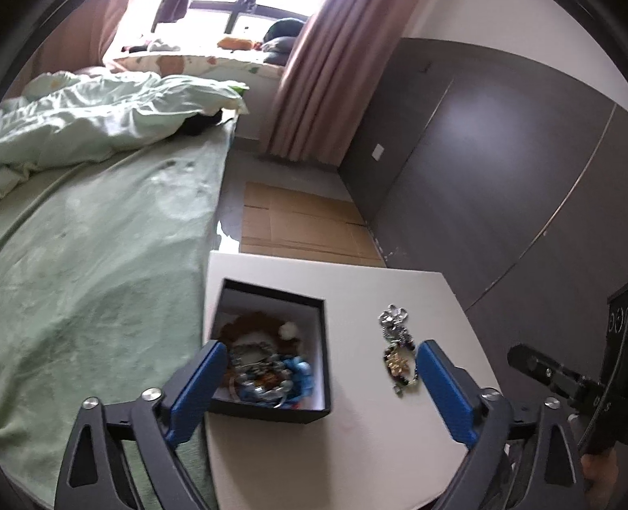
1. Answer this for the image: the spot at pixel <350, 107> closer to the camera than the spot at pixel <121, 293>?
No
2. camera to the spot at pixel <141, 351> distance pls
About 188 mm
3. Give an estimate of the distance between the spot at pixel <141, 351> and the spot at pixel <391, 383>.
About 282 mm
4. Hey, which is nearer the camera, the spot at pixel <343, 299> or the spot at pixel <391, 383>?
The spot at pixel <391, 383>
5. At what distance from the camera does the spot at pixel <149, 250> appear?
About 274 mm
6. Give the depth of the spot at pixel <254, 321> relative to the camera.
About 249 mm
